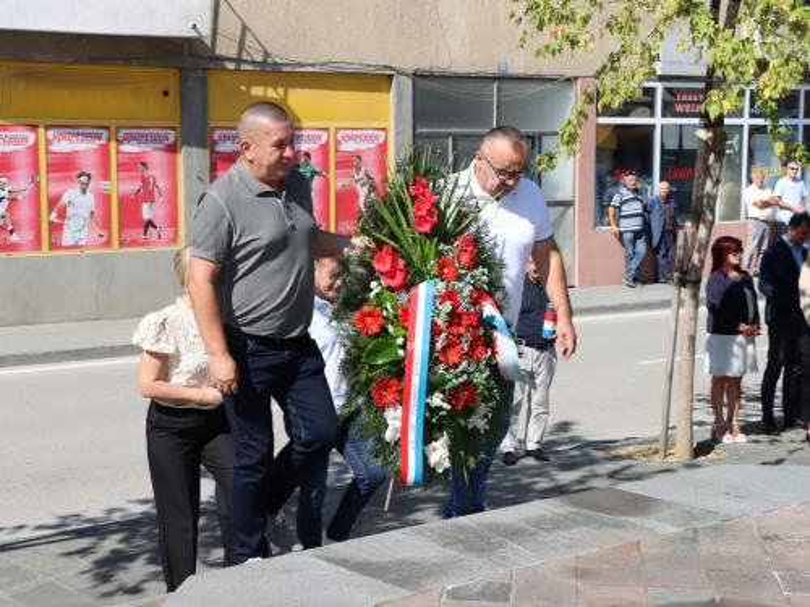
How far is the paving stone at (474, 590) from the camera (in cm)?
499.2
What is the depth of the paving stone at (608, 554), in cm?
547.3
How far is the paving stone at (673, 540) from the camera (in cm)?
569.5
